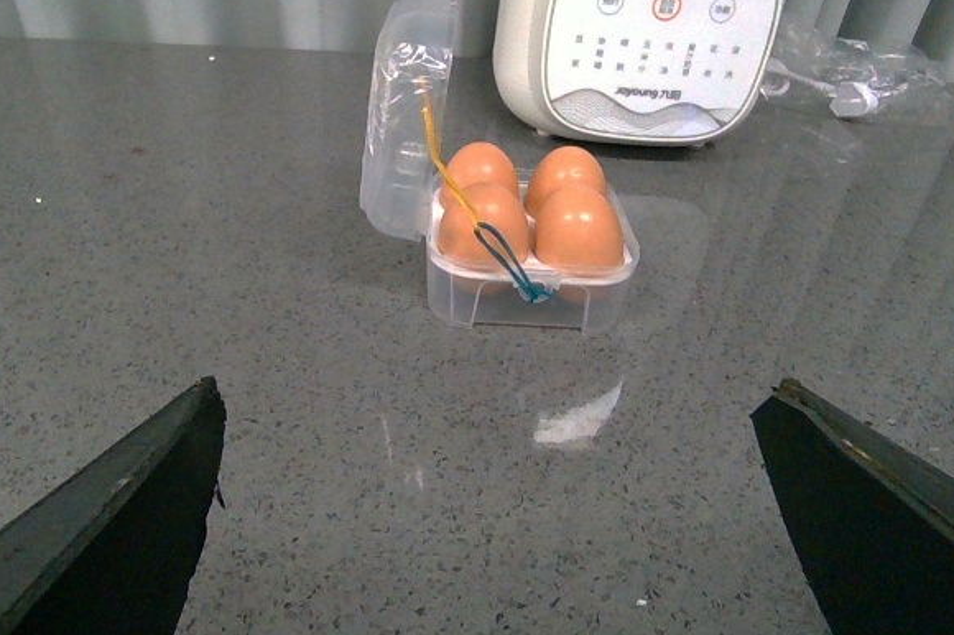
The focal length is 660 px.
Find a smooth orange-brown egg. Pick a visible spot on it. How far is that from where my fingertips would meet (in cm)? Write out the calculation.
Where the fingertips would meet: pixel (489, 403), depth: about 10.2 cm
Smooth orange-brown egg: pixel (569, 165), depth: about 33.4 cm
Ahead = object depth - fingertip depth = 33.4 - 10.2 = 23.2 cm
Right of the fingertips: about 6.1 cm
Down from the fingertips: about -7.2 cm
Straight-line distance = sqrt(ahead^2 + right^2 + down^2) = sqrt(23.2^2 + 6.1^2 + (-7.2)^2) = 25.0 cm
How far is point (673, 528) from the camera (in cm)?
22.3
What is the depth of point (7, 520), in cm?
21.5
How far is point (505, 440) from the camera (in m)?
0.254
